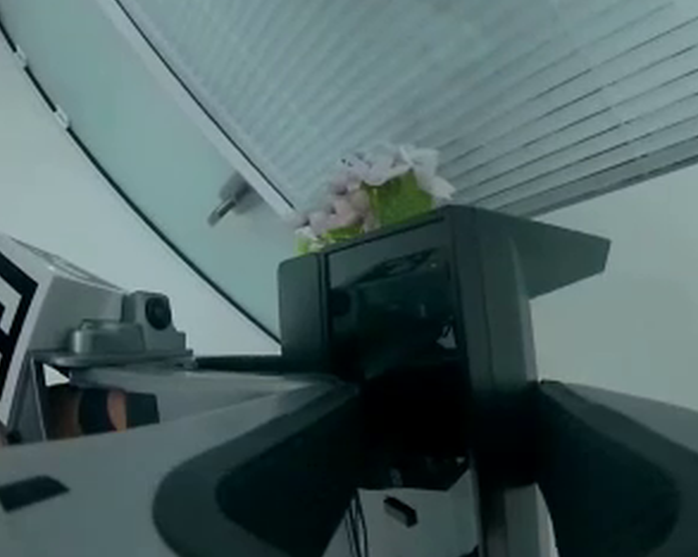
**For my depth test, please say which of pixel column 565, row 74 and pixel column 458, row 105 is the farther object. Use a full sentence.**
Looking at pixel column 565, row 74 and pixel column 458, row 105, the one further back is pixel column 458, row 105.

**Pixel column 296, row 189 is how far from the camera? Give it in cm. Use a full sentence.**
From the lens, pixel column 296, row 189 is about 66.4 centimeters away.

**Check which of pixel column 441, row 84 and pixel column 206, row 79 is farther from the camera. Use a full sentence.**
Of pixel column 441, row 84 and pixel column 206, row 79, the more remote from the camera is pixel column 206, row 79.

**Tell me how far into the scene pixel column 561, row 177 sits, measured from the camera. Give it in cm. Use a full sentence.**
Looking through the camera, pixel column 561, row 177 is about 36.5 centimeters away.

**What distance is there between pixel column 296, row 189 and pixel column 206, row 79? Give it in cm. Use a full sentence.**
The Euclidean distance from pixel column 296, row 189 to pixel column 206, row 79 measures 25.2 centimeters.

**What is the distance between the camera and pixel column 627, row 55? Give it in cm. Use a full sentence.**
The camera is separated from pixel column 627, row 55 by 22.2 centimeters.

